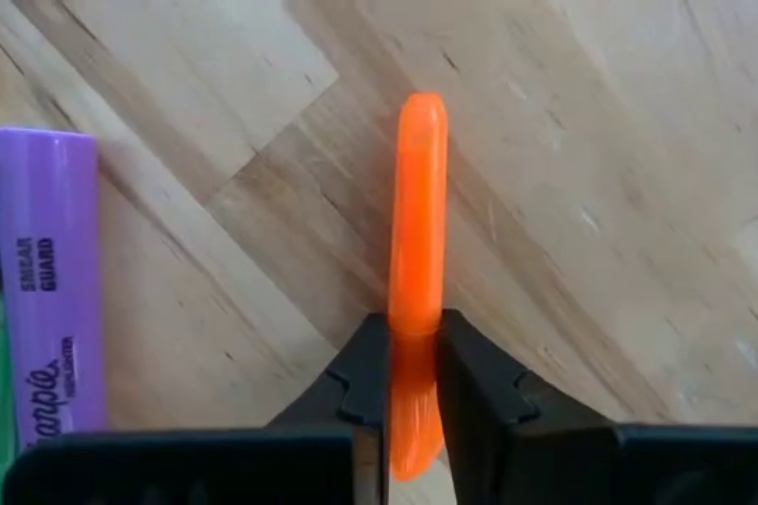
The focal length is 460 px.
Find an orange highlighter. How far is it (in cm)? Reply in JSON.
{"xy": [421, 177], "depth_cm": 7.5}
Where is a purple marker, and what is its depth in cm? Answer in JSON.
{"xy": [44, 160], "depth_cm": 7.9}
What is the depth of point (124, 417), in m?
0.103
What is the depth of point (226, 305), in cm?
9.8
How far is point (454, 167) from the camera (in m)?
0.092
